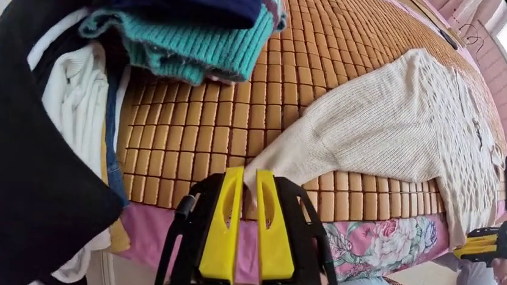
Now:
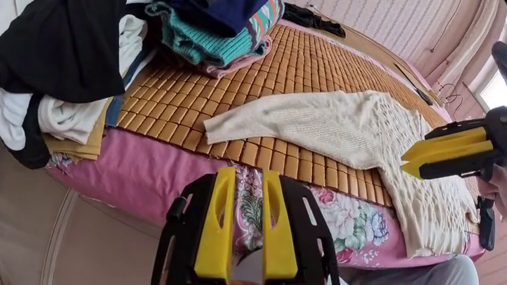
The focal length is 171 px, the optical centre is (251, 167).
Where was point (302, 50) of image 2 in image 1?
[320, 2]
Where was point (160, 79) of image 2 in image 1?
[152, 106]
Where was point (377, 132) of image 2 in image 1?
[430, 117]
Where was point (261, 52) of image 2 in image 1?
[282, 26]
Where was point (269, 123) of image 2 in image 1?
[324, 152]
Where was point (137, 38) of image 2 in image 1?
[93, 75]
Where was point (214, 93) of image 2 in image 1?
[235, 113]
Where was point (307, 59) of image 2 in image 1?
[332, 15]
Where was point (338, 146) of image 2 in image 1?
[399, 158]
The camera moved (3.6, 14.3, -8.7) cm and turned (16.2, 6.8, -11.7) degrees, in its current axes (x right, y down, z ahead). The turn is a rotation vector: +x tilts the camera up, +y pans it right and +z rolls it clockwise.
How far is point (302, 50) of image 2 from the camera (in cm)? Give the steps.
Match in image 1: (320, 2)
Lens distortion: too large to triangulate
Depth ≈ 56.5 cm
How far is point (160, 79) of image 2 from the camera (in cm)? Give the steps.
Match in image 1: (152, 106)
Lens distortion: too large to triangulate
Depth ≈ 33.4 cm
